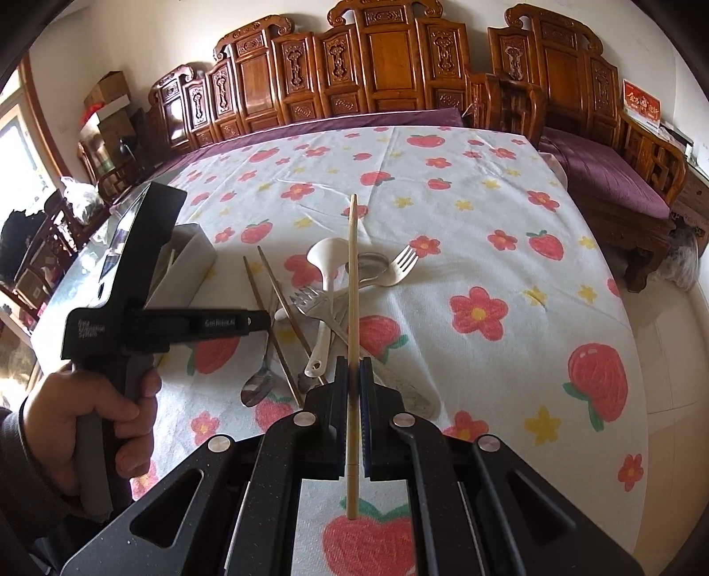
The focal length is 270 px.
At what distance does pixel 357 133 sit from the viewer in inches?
21.81

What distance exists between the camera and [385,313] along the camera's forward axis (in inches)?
9.60

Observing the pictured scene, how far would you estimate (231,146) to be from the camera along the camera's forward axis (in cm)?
110.1

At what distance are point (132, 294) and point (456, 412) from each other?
8.76 inches

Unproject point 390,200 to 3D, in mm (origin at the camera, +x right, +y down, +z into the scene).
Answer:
(51, -135, 353)

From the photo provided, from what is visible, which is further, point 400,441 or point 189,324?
point 189,324

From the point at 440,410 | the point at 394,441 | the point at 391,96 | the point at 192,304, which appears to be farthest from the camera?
the point at 391,96

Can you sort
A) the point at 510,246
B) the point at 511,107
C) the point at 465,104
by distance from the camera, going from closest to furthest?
the point at 510,246
the point at 511,107
the point at 465,104

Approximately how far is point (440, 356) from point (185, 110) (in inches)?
76.93

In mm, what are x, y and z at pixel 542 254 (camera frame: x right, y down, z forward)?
(216, -51, 253)

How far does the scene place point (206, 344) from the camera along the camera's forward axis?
0.256m

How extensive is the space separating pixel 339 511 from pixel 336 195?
15.10 inches

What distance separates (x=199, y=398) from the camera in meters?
0.218

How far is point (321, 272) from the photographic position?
290 mm

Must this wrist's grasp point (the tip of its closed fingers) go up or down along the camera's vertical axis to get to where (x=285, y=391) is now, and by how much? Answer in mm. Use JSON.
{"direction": "down", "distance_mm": 40}

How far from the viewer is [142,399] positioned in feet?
0.409

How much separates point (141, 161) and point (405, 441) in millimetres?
2187

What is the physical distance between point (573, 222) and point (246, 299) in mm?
436

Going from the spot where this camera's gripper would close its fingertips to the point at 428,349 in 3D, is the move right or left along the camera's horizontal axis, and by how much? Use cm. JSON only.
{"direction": "right", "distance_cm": 6.0}

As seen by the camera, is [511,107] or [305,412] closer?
[305,412]

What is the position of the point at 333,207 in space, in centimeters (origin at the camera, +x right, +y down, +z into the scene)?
(-2.6, -12.6, 36.3)

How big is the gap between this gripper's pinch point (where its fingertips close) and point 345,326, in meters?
0.114

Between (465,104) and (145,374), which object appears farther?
(465,104)

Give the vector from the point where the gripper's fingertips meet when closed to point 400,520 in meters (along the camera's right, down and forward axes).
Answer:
(0.031, 0.113, 0.008)

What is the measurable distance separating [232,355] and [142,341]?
138 mm

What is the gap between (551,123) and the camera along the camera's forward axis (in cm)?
78.3

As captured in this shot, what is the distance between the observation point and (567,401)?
159 mm
